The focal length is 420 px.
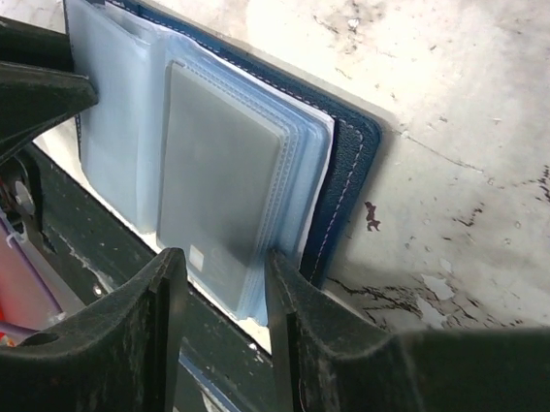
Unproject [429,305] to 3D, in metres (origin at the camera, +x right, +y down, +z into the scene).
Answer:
(0.044, 0.029, 0.125)

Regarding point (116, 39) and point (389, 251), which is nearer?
point (389, 251)

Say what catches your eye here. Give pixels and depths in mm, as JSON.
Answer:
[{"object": "holder", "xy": [350, 163], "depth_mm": 119}]

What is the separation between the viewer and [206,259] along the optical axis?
171 millimetres

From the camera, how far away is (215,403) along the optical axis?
243 millimetres

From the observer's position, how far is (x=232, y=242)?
15.6 cm

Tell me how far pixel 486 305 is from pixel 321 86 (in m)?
0.073

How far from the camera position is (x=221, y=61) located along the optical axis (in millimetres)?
135

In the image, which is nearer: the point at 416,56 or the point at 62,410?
the point at 62,410

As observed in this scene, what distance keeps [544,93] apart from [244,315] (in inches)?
5.02

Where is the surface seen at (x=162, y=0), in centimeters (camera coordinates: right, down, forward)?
(-4.0, -7.4, 14.7)

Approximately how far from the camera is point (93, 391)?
54 mm

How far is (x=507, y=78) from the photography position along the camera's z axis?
0.298ft

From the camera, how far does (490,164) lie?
100 mm

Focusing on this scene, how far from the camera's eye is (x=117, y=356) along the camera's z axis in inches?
2.53

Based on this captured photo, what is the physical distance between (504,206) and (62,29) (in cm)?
20.6

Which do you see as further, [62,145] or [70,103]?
[62,145]

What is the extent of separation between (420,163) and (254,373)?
0.142 metres
